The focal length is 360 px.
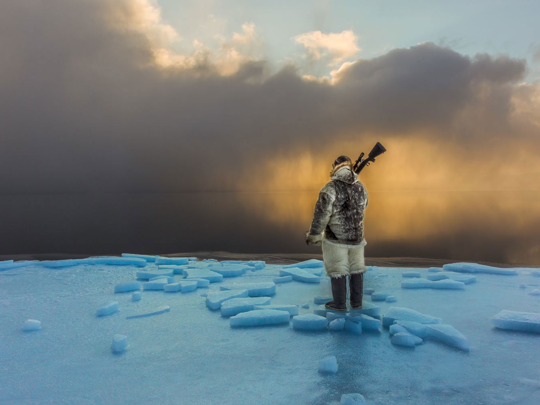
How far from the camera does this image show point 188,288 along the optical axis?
639cm

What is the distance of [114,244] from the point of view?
59.6 feet

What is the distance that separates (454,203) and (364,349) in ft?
194

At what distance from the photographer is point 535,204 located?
52.3 metres

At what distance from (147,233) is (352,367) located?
68.2 feet

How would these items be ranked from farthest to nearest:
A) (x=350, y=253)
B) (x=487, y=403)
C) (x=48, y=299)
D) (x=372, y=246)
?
1. (x=372, y=246)
2. (x=48, y=299)
3. (x=350, y=253)
4. (x=487, y=403)

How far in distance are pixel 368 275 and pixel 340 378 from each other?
483 cm

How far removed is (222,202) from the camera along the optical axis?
7331 cm

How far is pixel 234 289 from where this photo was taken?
6.27 metres

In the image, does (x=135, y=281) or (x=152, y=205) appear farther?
(x=152, y=205)

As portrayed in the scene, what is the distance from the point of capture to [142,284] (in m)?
6.81

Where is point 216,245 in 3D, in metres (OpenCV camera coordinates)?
(-2.56, 2.10, 17.23)

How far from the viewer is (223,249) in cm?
1608

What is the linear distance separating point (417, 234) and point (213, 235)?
11.7 metres

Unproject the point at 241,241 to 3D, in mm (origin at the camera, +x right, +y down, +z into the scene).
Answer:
(-1460, 2029, 18474)

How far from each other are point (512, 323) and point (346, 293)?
6.74 ft

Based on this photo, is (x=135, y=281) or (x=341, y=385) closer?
(x=341, y=385)

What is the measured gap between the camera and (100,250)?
53.0ft

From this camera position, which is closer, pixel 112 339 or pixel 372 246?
pixel 112 339

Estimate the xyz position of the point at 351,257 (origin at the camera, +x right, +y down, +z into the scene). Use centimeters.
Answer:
(121, 81, 516)

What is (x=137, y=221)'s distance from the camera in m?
30.3

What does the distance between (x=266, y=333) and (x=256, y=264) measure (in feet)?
14.5

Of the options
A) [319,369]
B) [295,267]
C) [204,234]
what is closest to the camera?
[319,369]
